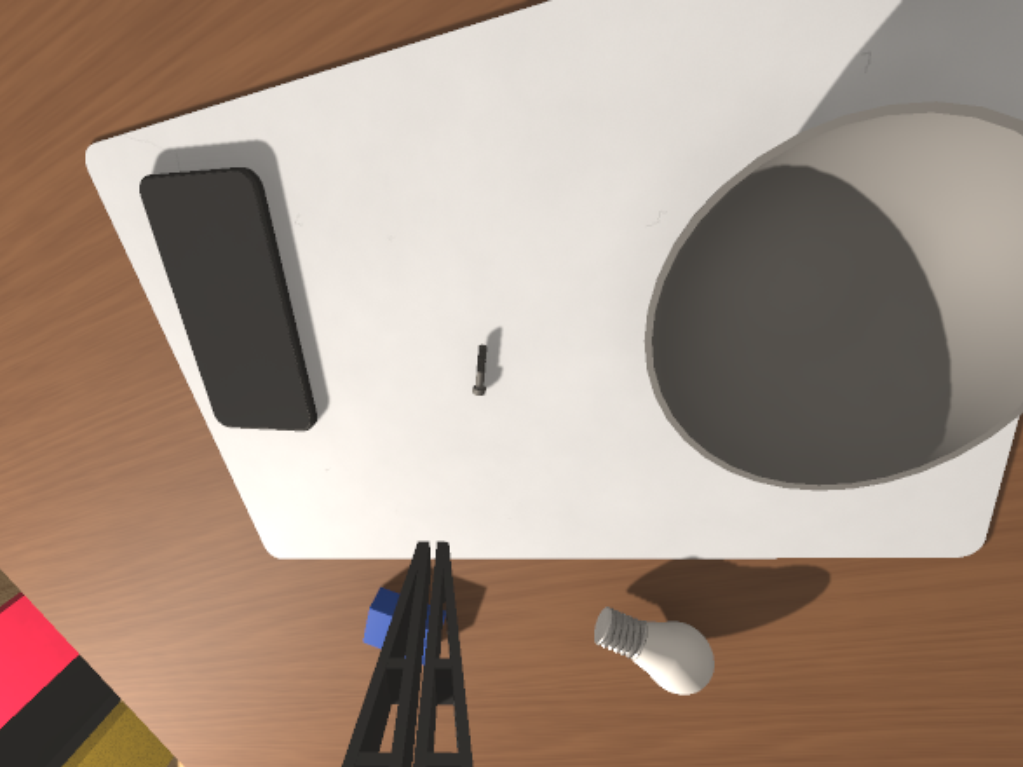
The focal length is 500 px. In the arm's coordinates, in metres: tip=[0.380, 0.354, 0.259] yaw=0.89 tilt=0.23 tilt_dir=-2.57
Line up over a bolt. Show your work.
Bolt: at (480, 372)
Going straight down, the gripper lands at: (533, 325)
Offset right in the picture ~ -0.028 m
Offset up in the picture ~ -0.028 m
Picture right, in the arm's axes = (cos(yaw), sin(yaw)) = (cos(0.89), sin(0.89)) = (0.629, 0.777)
Picture up, in the arm's axes = (-sin(yaw), cos(yaw)) = (-0.777, 0.629)
Move = offset right * picture right + offset up * picture up = -0.028 * (0.629, 0.777) + (-0.028) * (-0.777, 0.629) = (0.004, -0.039) m
Goal = tip + move = (0.380, 0.354) + (0.004, -0.039) = (0.384, 0.315) m
Length of the move = sqrt(0.004**2 + (-0.039)**2) = 0.039 m
Lined up before the move (within 0.02 m)? 0.039 >= 0.02, so no
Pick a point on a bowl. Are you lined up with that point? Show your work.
Bowl: at (856, 300)
Going straight down, the gripper lands at: (533, 325)
Offset right in the picture ~ 0.149 m
Offset up in the picture ~ 0.024 m
Picture right, in the arm's axes = (cos(yaw), sin(yaw)) = (cos(0.89), sin(0.89)) = (0.629, 0.777)
Picture up, in the arm's axes = (-sin(yaw), cos(yaw)) = (-0.777, 0.629)
Move = offset right * picture right + offset up * picture up = 0.149 * (0.629, 0.777) + 0.024 * (-0.777, 0.629) = (0.075, 0.131) m
Goal = tip + move = (0.380, 0.354) + (0.075, 0.131) = (0.455, 0.485) m
Length of the move = sqrt(0.075**2 + 0.131**2) = 0.151 m
Lined up (within 0.02 m)? 0.151 >= 0.02, so no
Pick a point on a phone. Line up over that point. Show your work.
Phone: at (232, 295)
Going straight down, the gripper lands at: (533, 325)
Offset right in the picture ~ -0.176 m
Offset up in the picture ~ 0.008 m
Picture right, in the arm's axes = (cos(yaw), sin(yaw)) = (cos(0.89), sin(0.89)) = (0.629, 0.777)
Picture up, in the arm's axes = (-sin(yaw), cos(yaw)) = (-0.777, 0.629)
Move = offset right * picture right + offset up * picture up = -0.176 * (0.629, 0.777) + 0.008 * (-0.777, 0.629) = (-0.117, -0.132) m
Goal = tip + move = (0.380, 0.354) + (-0.117, -0.132) = (0.263, 0.222) m
Length of the move = sqrt((-0.117)**2 + (-0.132)**2) = 0.176 m
Lined up before the move (within 0.02 m)? 0.176 >= 0.02, so no
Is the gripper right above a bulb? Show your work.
Bulb: at (659, 649)
Going straight down, the gripper lands at: (533, 325)
Offset right in the picture ~ 0.096 m
Offset up in the picture ~ -0.194 m
Picture right, in the arm's axes = (cos(yaw), sin(yaw)) = (cos(0.89), sin(0.89)) = (0.629, 0.777)
Picture up, in the arm's axes = (-sin(yaw), cos(yaw)) = (-0.777, 0.629)
Move = offset right * picture right + offset up * picture up = 0.096 * (0.629, 0.777) + (-0.194) * (-0.777, 0.629) = (0.211, -0.047) m
Goal = tip + move = (0.380, 0.354) + (0.211, -0.047) = (0.591, 0.307) m
Length of the move = sqrt(0.211**2 + (-0.047)**2) = 0.216 m
Lined up (within 0.02 m)? 0.216 >= 0.02, so no
